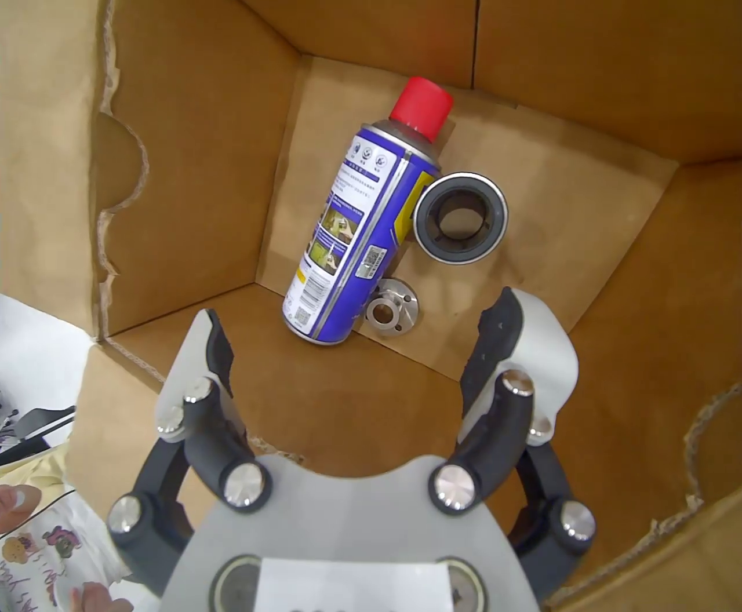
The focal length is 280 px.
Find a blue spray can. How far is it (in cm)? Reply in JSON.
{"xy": [360, 232], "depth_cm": 18.1}
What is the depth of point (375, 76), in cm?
20.6
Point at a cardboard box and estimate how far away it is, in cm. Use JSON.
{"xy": [191, 144], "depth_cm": 17.2}
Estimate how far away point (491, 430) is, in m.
0.06
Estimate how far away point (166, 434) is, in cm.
7.4
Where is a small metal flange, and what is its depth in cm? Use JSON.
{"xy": [393, 313], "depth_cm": 23.9}
